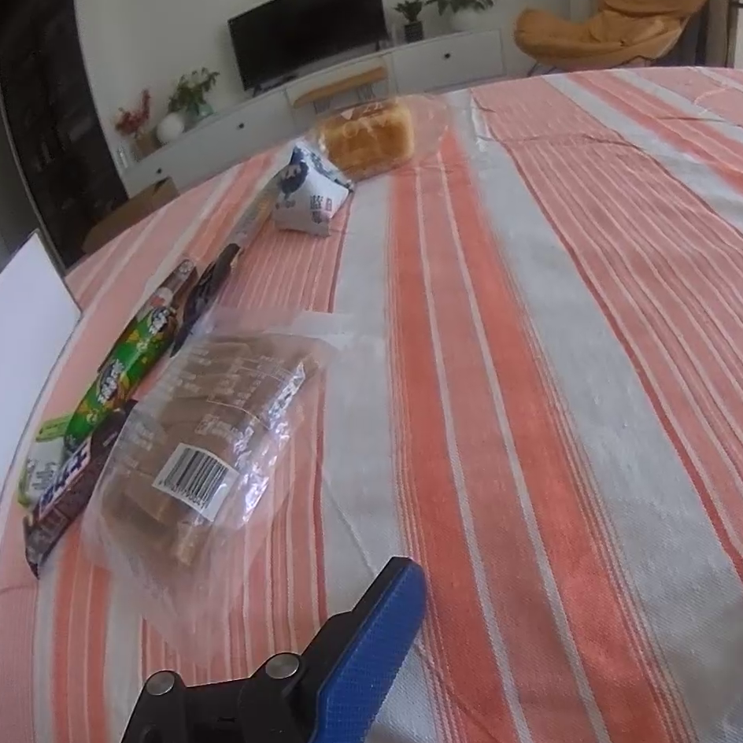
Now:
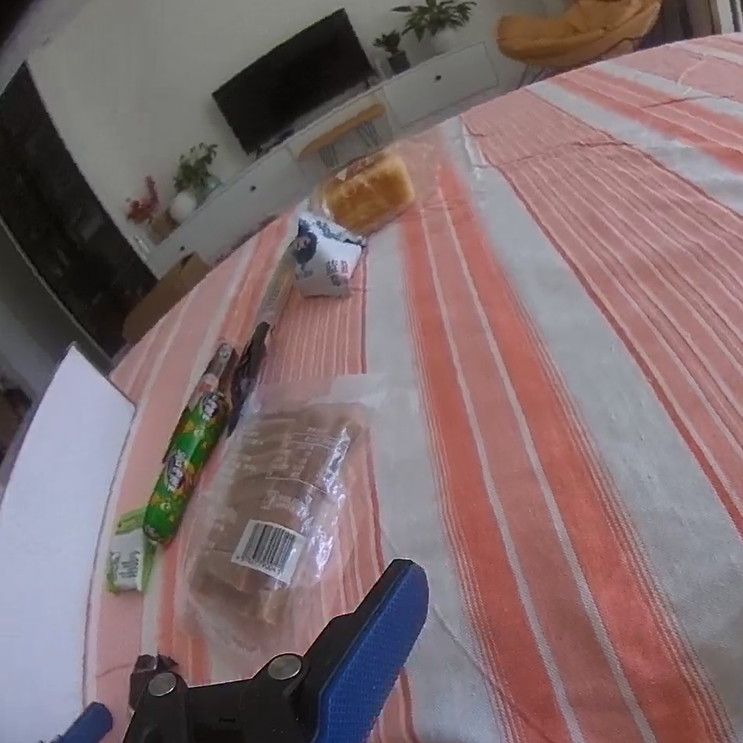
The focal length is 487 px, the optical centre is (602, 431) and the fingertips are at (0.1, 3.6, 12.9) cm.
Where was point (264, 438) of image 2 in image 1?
[212, 359]
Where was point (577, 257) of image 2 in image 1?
[574, 241]
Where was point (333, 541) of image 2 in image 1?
[268, 482]
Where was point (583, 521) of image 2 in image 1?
[553, 501]
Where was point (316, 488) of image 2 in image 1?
[259, 421]
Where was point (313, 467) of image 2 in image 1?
[260, 397]
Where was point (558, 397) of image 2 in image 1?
[539, 370]
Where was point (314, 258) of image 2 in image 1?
[300, 189]
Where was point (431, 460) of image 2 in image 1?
[391, 413]
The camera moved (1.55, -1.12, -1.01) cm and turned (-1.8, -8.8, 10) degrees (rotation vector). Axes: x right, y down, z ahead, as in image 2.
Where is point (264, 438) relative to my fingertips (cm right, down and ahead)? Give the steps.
Same point in image 1: (212, 359)
Lens distortion: too large to triangulate
Depth ≈ 18.5 cm
Right of the camera ≈ -15.6 cm
Down from the camera ≈ 0.3 cm
Offset = (right, down, depth) - fingertips = (-15.6, 0.3, 18.5) - (0.1, 3.6, 12.9) = (-15.7, -3.3, 5.6) cm
Would the fingertips close on that exact spot? no
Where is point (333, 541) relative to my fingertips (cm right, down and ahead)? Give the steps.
Same point in image 1: (268, 482)
Lens distortion: too large to triangulate
Depth ≈ 16.1 cm
Right of the camera ≈ -10.2 cm
Down from the camera ≈ 4.2 cm
Offset = (right, down, depth) - fingertips = (-10.2, 4.2, 16.1) - (0.1, 3.6, 12.9) = (-10.3, 0.6, 3.2) cm
Would the fingertips close on that exact spot? no
